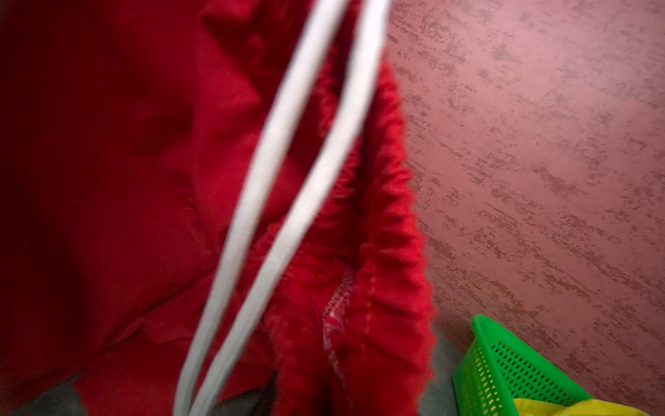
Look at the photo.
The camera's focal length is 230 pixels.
distance from camera to pixel (544, 236):
39.4 centimeters
farther from camera (pixel (364, 327) vs pixel (470, 79)):
pixel (470, 79)
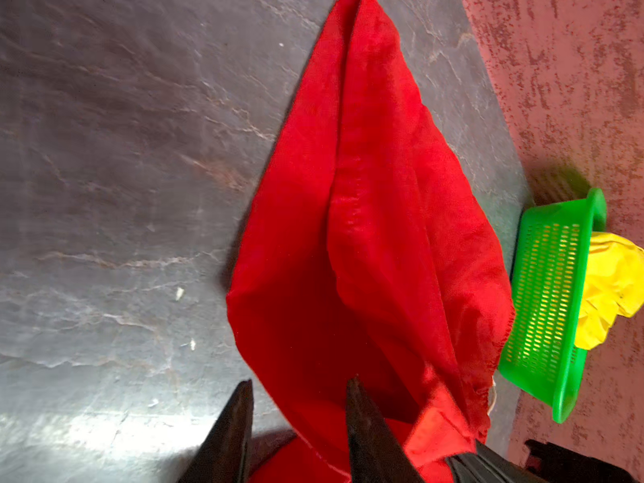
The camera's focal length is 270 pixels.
distance from camera to pixel (58, 131):
10.0 centimeters
farther from camera (pixel (280, 37) vs pixel (560, 57)):
pixel (560, 57)
